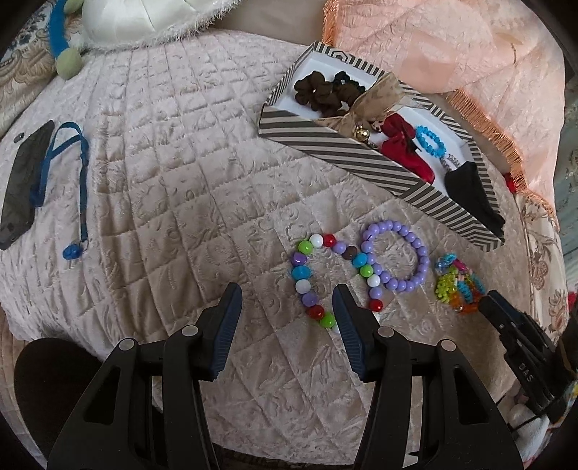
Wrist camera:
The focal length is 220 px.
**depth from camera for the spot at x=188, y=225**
Relative to the camera, the spot at x=188, y=225 sits at a depth of 139 mm.

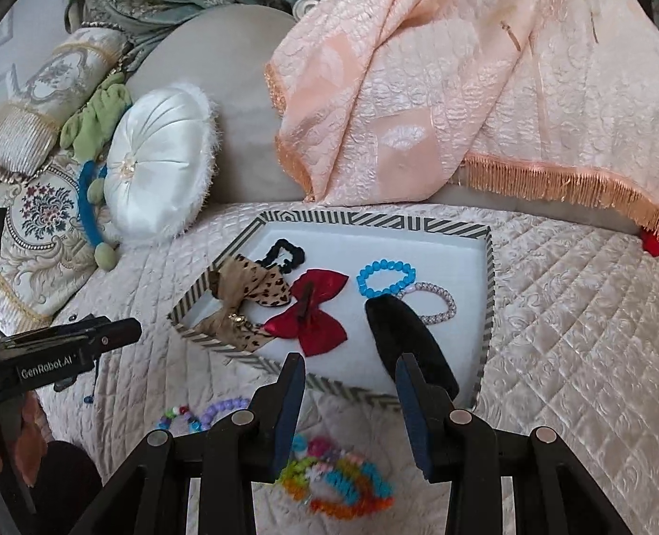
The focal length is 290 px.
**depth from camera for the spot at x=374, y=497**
Relative to the camera, the spot at x=374, y=497 sits at a depth of 148 mm.

